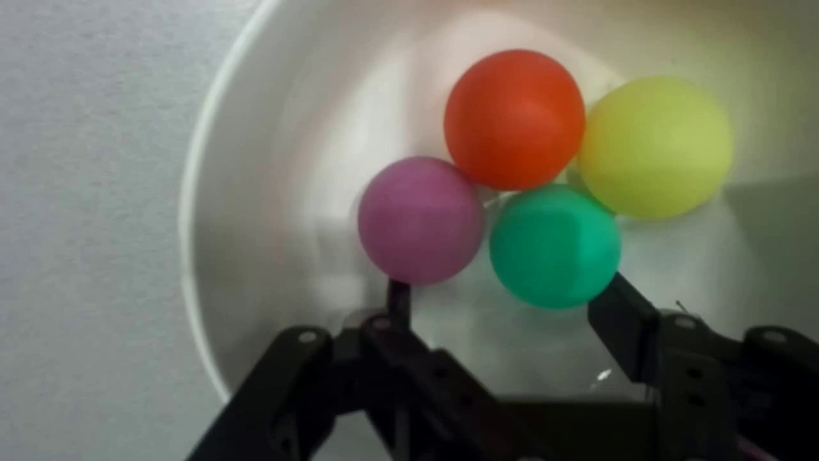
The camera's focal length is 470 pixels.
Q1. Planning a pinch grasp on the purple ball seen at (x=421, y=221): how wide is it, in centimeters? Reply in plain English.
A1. A grasp on the purple ball seen at (x=421, y=221) requires a jaw opening of about 3.8 cm.

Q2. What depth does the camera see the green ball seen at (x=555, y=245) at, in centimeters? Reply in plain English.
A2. The green ball seen at (x=555, y=245) sits 13.2 cm from the camera.

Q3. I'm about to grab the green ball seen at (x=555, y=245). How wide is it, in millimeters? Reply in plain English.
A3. The physical width of the green ball seen at (x=555, y=245) comes out to 38 mm.

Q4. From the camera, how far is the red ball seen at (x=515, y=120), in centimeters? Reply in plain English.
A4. In this image, the depth of the red ball seen at (x=515, y=120) is roughly 11.7 cm.

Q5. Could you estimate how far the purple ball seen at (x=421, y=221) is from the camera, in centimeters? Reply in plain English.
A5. In this image, the depth of the purple ball seen at (x=421, y=221) is roughly 13.3 cm.

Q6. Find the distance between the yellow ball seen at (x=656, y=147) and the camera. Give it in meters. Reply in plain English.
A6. The estimated depth of the yellow ball seen at (x=656, y=147) from the camera is 0.122 m.

